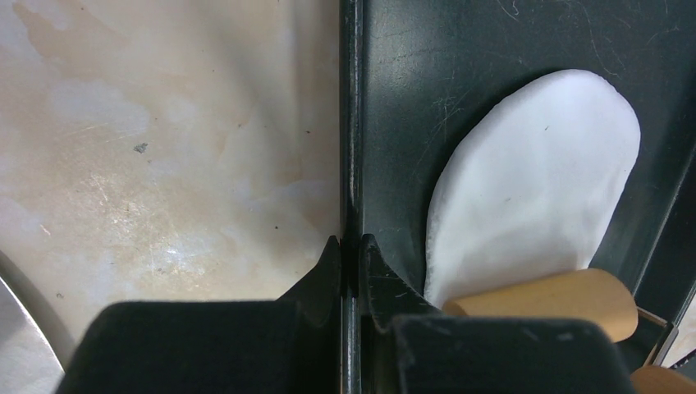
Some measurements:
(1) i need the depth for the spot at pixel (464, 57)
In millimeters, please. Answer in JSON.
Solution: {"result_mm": 141}
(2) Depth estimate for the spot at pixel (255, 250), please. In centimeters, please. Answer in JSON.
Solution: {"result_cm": 14.5}
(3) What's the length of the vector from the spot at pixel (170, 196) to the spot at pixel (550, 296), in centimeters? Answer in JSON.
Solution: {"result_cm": 18.5}
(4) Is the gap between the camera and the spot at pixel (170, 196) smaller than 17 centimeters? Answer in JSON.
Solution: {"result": true}
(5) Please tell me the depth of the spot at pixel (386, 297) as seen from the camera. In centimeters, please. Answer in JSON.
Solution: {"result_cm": 8.9}
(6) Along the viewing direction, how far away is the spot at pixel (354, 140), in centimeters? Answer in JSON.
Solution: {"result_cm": 13.6}
